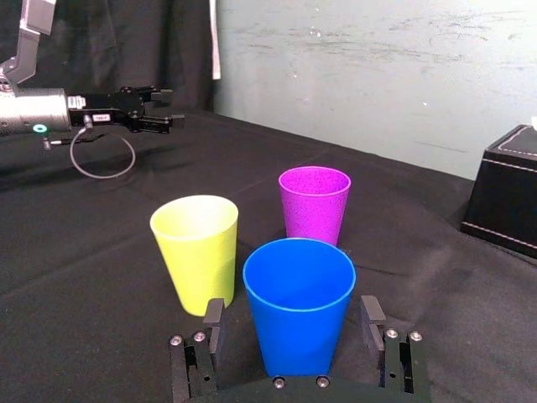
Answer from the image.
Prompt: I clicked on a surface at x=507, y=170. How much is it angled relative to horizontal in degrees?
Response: 90

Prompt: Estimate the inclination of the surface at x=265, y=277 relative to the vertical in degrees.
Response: 6

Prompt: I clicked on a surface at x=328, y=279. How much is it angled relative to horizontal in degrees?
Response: 86

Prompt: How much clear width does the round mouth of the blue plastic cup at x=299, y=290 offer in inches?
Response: 2.3

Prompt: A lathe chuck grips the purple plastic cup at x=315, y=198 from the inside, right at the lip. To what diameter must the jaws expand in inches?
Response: 2.4

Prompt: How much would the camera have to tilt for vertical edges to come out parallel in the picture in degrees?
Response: 28

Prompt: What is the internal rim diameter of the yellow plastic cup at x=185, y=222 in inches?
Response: 2.4

